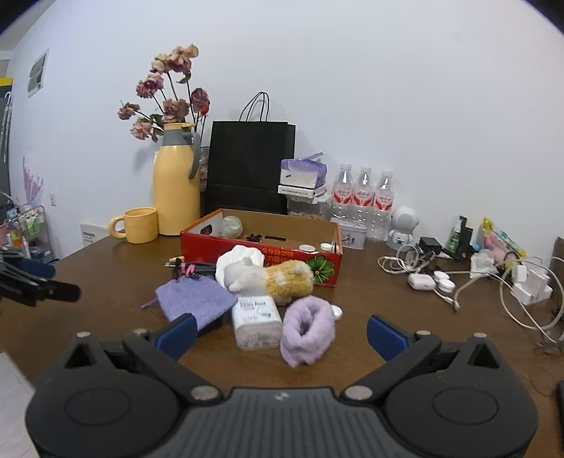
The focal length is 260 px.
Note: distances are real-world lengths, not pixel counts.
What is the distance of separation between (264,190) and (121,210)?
30.47 inches

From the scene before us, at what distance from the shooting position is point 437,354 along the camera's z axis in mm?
74

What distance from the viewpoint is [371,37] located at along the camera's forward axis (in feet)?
1.874

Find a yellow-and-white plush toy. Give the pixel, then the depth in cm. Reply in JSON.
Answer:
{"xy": [271, 278], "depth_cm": 39.4}

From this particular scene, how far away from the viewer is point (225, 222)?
671 millimetres

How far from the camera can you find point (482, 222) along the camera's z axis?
683 millimetres

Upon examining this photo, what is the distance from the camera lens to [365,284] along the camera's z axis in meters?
0.522

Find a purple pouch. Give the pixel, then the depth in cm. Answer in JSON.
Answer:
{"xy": [196, 299], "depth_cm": 36.0}

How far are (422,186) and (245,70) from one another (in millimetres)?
684

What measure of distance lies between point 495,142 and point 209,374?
96.9 cm

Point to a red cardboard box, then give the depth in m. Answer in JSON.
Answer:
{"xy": [264, 248], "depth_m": 0.491}

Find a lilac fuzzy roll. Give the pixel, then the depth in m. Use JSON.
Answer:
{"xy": [308, 329], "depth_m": 0.311}

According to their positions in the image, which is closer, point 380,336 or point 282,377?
point 380,336

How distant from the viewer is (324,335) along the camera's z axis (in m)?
0.309

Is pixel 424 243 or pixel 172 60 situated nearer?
pixel 172 60

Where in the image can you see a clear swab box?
(256, 322)

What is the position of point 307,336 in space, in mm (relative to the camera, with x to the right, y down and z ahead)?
(28, 96, 292)

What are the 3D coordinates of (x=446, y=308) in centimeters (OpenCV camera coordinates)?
(32.7, 11.0, 44.4)

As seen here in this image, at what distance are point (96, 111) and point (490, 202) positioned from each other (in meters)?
1.711

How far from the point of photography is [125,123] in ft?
2.927

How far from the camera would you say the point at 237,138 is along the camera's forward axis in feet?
2.329

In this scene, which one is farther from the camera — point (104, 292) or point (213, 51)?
point (213, 51)
